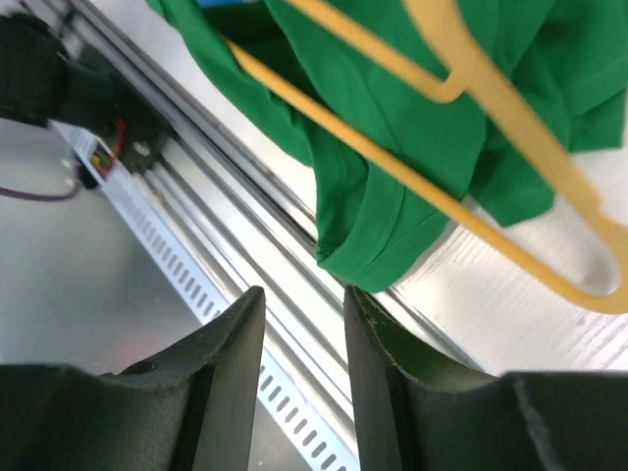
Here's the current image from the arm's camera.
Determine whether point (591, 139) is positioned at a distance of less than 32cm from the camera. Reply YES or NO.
YES
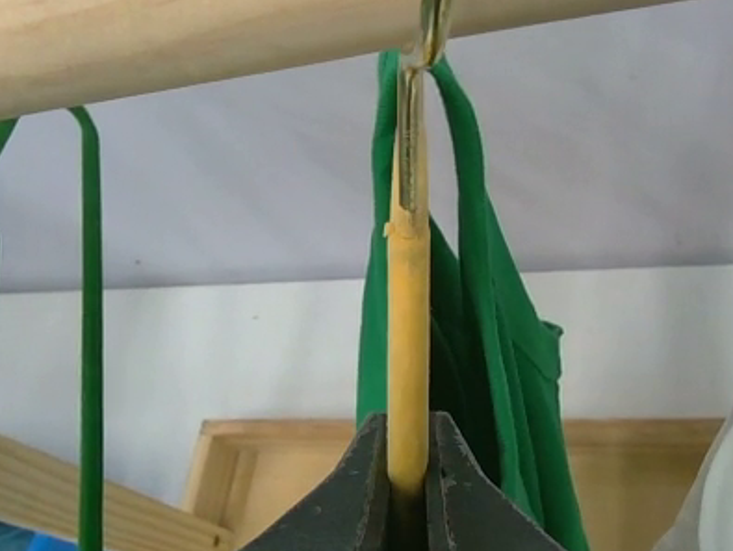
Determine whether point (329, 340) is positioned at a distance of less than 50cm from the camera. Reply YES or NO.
NO
